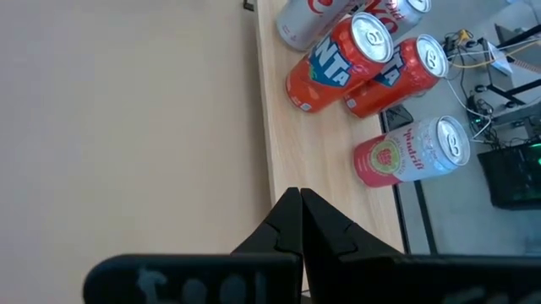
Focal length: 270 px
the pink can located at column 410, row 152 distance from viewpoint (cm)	29.4
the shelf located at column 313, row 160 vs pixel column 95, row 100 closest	pixel column 95, row 100
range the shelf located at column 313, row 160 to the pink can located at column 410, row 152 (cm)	11.2
